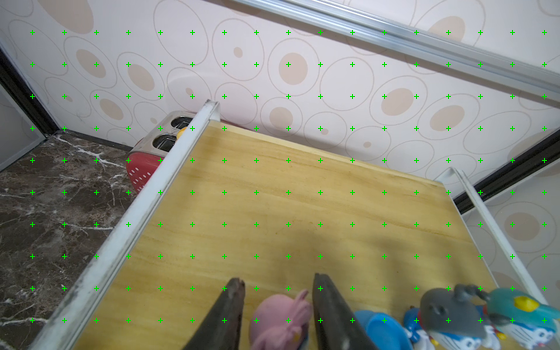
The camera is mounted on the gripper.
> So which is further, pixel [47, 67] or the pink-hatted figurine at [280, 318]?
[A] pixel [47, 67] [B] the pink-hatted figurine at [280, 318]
A
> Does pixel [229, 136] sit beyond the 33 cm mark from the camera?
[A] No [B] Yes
A
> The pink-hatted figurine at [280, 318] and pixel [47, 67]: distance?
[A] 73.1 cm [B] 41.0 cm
A
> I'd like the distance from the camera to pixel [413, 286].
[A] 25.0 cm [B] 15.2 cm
B
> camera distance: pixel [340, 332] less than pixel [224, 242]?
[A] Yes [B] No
A
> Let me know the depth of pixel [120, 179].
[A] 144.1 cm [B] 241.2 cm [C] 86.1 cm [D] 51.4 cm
D
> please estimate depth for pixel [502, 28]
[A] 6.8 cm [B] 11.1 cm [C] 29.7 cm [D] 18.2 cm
C
